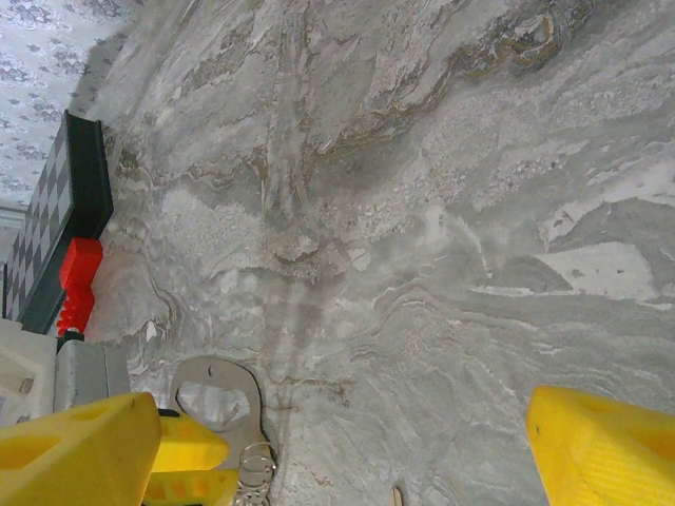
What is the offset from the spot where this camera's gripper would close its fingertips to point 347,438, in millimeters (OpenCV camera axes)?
(3, 59, 116)

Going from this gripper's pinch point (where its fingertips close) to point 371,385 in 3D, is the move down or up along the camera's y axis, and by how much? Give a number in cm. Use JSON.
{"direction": "down", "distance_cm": 3.0}

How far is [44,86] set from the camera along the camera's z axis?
24.69 inches

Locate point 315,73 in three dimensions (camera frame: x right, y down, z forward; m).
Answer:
(-0.015, -0.116, 0.263)

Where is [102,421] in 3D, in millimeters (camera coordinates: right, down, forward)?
(-44, 31, 76)

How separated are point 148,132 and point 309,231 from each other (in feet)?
0.995

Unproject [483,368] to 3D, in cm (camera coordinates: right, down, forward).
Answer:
(5.9, 4.7, 16.7)

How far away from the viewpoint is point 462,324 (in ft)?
0.574

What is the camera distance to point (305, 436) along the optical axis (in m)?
0.229

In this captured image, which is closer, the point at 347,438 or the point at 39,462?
the point at 39,462

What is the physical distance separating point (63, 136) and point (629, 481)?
0.660 metres

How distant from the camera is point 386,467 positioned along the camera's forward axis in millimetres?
191

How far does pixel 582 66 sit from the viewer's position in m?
0.155

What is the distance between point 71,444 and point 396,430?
0.150 meters

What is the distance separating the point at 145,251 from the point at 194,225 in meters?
0.100

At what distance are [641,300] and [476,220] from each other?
2.60 inches

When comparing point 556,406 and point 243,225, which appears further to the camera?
point 243,225

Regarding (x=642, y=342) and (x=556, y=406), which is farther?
(x=642, y=342)

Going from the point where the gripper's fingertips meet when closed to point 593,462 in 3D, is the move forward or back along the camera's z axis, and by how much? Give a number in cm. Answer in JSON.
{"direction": "back", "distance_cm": 2.2}

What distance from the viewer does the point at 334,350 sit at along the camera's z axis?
0.223 metres

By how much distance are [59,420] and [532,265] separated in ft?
0.505

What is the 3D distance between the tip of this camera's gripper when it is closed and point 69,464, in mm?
52

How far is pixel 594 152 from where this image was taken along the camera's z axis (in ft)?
0.489

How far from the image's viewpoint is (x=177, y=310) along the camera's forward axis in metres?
0.350

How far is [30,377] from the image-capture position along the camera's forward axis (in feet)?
0.520

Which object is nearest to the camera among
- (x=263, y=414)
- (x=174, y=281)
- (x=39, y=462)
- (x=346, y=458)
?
(x=39, y=462)

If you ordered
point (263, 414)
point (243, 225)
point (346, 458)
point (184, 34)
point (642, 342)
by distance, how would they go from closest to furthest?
point (642, 342)
point (346, 458)
point (263, 414)
point (243, 225)
point (184, 34)
